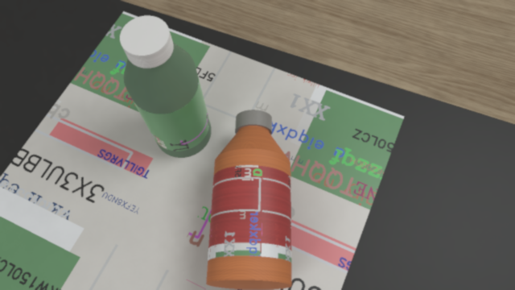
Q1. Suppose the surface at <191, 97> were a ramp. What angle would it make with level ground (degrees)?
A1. About 90°

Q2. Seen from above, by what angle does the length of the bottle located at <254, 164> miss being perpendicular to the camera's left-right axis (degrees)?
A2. About 4°

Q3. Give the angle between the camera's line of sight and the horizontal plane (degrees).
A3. About 66°

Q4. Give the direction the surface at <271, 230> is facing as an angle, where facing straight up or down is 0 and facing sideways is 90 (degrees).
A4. About 31°

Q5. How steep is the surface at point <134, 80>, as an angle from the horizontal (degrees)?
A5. About 65°

